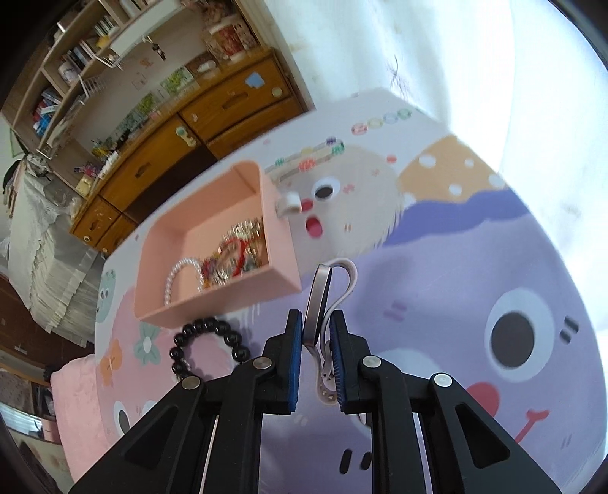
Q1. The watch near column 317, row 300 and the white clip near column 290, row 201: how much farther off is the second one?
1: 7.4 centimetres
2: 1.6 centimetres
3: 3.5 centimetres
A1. 1

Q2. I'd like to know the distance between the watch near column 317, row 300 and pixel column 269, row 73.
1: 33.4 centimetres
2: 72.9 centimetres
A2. 2

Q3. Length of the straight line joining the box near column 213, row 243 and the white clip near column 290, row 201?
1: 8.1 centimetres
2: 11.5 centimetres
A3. 2

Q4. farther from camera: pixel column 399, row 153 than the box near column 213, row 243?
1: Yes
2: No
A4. 2

